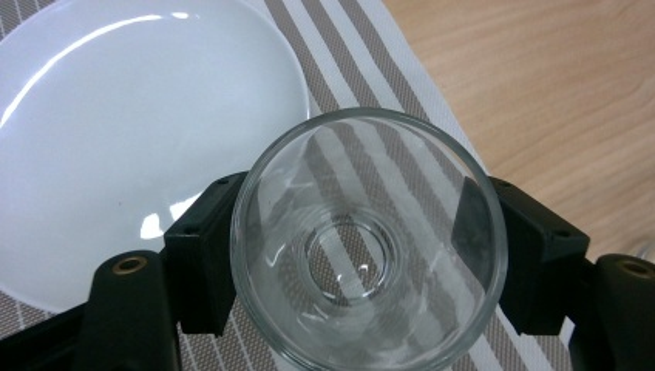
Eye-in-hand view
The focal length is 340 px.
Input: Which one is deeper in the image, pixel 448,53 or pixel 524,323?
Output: pixel 448,53
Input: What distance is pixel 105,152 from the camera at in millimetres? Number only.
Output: 199
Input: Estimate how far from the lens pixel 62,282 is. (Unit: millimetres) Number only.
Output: 168
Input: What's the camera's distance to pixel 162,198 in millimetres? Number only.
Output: 191
